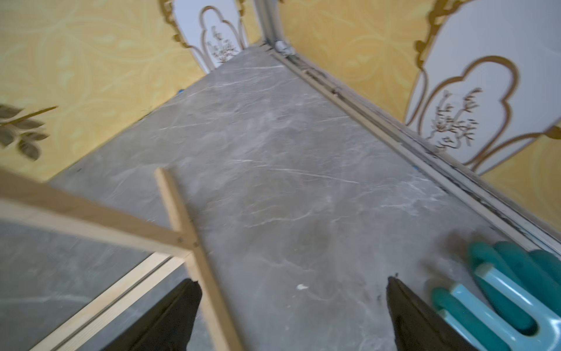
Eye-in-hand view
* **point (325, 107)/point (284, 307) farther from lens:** Point (325, 107)
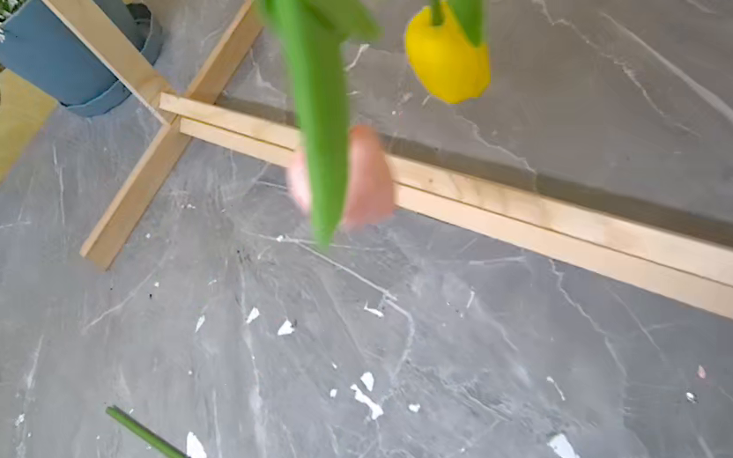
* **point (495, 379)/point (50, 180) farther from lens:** Point (50, 180)
